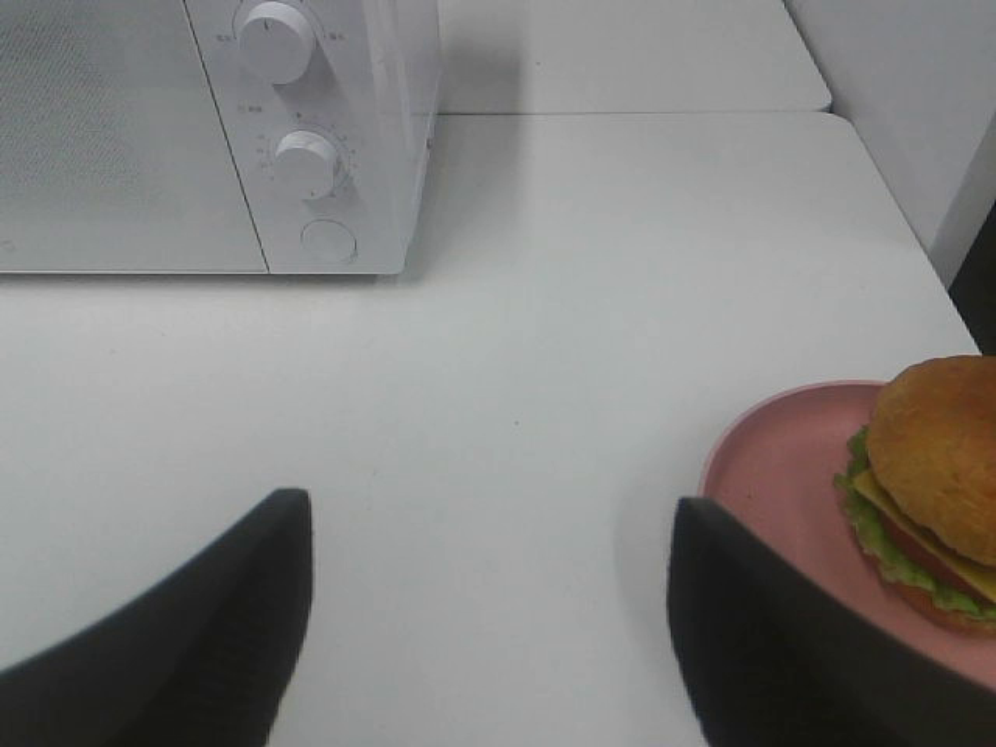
Q1. Looking at the image, is the pink plate at <778, 467> situated on the gripper's left or right?
A1. right

Q2. What advance is still needed to bring the fingertips level with the pink plate at <778, 467>?
A2. 26.5cm

Q3. Say whether the burger at <934, 483> is left of the gripper. Reply YES or NO.
A3. NO

Q4. Estimate depth: the burger at <934, 483>.
A4. 30.5cm

